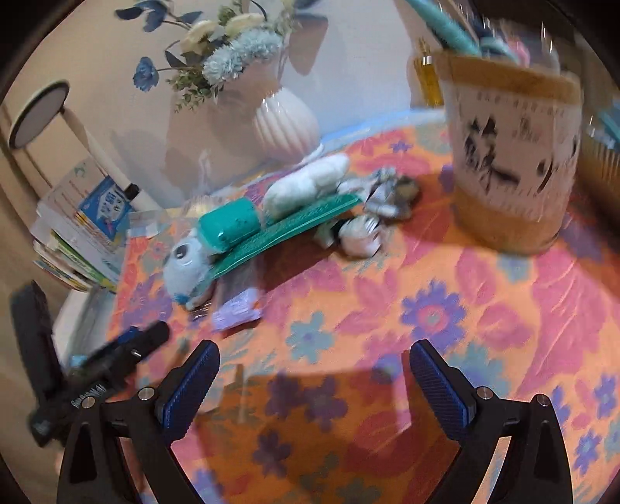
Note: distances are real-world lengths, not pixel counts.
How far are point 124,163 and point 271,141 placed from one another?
0.40 m

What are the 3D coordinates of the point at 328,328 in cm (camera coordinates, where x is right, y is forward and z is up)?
(1.0, 15.0, -3.5)

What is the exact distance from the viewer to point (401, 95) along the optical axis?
31.4cm

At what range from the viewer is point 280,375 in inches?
5.66

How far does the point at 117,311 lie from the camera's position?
0.33 m

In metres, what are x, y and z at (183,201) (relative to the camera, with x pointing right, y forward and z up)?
(-0.305, 0.485, 0.171)

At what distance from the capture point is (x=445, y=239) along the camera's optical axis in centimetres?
14.9

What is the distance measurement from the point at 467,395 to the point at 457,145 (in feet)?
0.42

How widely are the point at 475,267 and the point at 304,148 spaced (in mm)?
271

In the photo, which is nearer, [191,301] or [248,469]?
[248,469]

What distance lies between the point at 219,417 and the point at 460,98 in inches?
9.56

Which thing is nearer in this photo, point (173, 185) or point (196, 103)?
point (196, 103)

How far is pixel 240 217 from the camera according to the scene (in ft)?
0.62

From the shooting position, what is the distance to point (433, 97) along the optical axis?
0.947ft

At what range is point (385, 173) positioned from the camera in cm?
19.8

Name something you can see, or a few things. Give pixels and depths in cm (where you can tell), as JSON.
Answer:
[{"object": "tan printed bucket", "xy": [512, 155]}, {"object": "pouch", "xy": [228, 225], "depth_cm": 18.2}, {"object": "purple packet", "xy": [236, 310], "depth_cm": 16.8}]

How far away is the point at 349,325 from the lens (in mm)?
145
